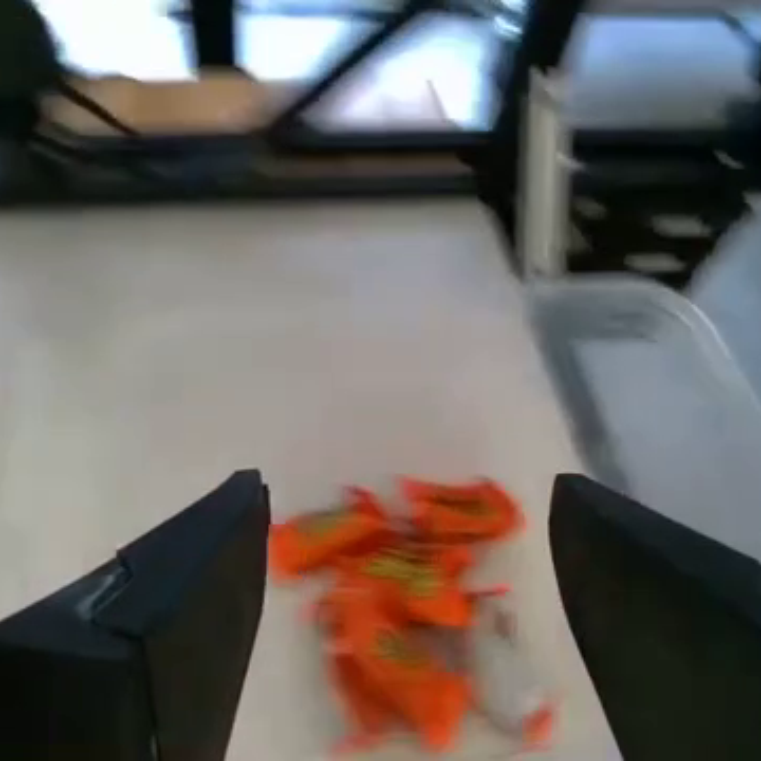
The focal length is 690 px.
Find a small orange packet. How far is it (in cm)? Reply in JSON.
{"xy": [461, 510], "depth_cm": 38.7}
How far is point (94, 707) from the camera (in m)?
0.051
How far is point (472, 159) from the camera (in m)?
0.557
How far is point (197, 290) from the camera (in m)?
0.475
